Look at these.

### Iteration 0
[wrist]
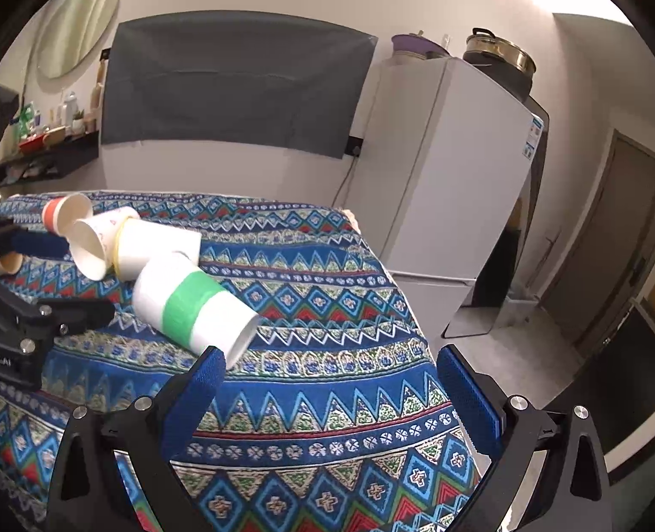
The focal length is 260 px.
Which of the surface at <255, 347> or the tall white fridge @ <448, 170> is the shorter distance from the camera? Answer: surface at <255, 347>

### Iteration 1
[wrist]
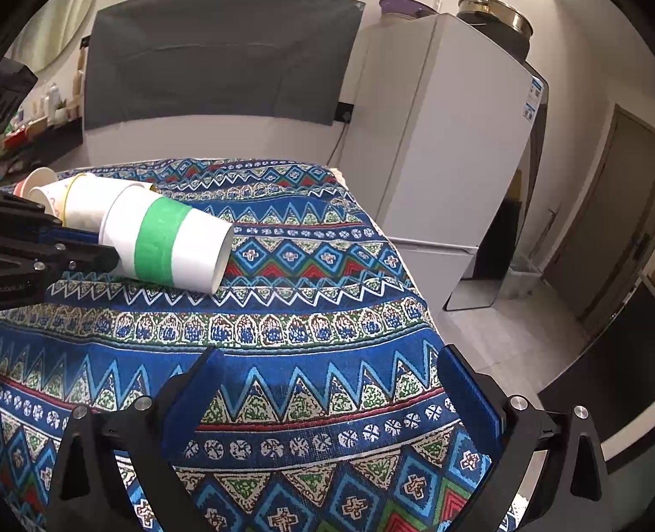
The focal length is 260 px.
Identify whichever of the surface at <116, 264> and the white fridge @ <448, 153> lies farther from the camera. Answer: white fridge @ <448, 153>
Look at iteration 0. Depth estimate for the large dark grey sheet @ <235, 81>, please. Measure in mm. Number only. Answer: 792

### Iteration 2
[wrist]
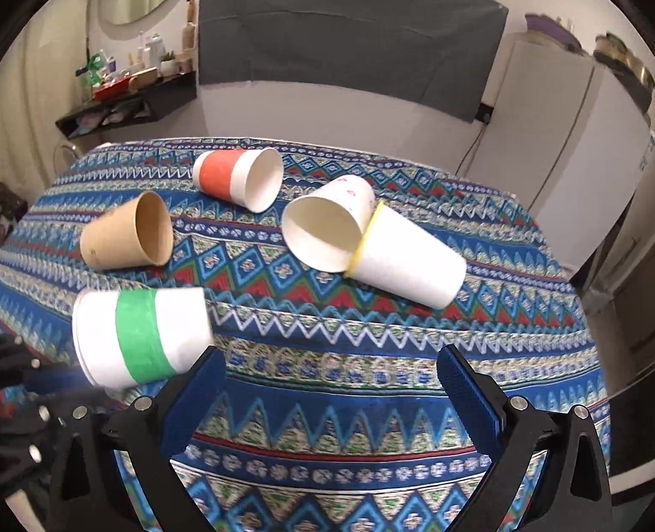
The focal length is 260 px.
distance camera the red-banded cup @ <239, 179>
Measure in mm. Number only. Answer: 236
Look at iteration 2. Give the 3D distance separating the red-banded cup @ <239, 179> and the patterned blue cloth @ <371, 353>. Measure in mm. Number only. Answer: 199

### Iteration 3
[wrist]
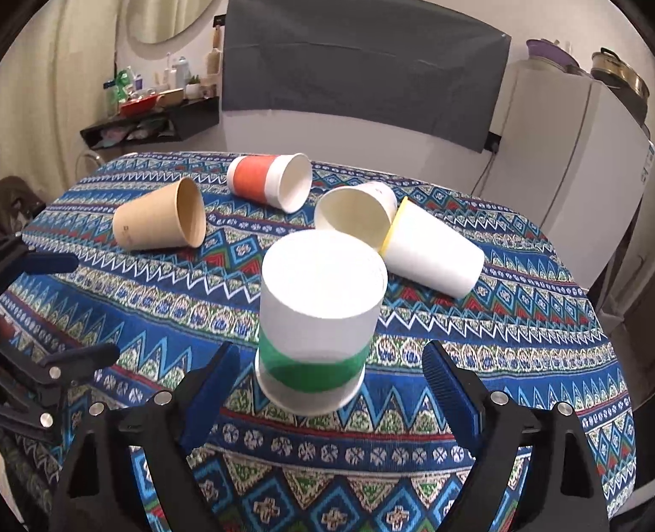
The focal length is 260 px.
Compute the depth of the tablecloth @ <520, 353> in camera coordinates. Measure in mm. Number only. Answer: 188
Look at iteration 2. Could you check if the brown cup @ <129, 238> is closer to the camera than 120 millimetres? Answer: no
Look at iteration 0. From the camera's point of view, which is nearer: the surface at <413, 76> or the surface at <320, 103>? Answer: surface at <413, 76>

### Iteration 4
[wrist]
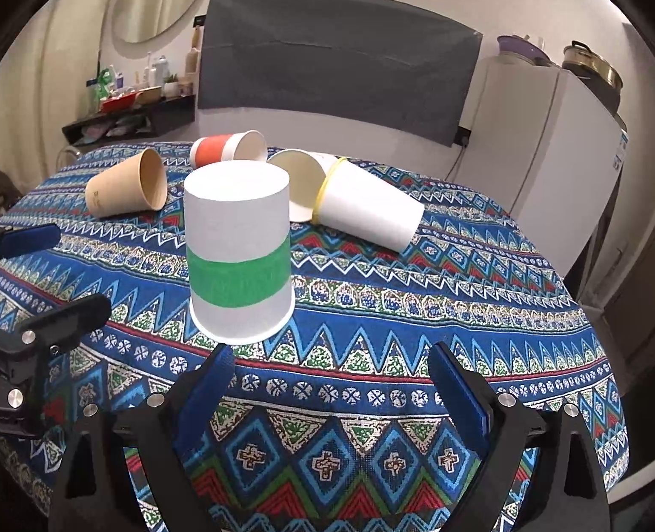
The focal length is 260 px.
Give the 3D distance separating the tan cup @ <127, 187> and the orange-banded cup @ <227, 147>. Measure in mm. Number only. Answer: 128
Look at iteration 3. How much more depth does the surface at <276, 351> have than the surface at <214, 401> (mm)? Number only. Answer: 34
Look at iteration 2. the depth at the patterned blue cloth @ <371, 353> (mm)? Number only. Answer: 193
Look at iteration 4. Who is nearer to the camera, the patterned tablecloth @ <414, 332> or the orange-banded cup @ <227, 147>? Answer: patterned tablecloth
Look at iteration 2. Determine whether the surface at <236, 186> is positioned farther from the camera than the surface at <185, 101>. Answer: no
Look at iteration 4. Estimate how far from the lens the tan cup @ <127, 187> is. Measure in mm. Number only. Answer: 191
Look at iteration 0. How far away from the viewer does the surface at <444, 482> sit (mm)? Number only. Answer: 136
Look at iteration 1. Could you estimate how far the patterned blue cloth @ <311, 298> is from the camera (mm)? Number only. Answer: 202
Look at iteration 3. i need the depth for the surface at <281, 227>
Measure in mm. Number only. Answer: 285
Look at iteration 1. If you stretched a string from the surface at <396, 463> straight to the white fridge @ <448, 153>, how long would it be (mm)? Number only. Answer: 730
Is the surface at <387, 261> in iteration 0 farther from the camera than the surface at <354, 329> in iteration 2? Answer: yes
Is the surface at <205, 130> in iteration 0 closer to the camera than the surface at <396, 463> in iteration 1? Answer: no
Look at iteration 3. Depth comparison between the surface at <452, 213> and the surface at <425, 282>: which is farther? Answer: surface at <452, 213>
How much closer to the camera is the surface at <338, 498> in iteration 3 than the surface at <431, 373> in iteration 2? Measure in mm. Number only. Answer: 87
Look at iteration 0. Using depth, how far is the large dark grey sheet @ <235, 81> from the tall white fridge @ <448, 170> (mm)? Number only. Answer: 845
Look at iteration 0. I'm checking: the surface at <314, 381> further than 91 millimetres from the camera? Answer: yes
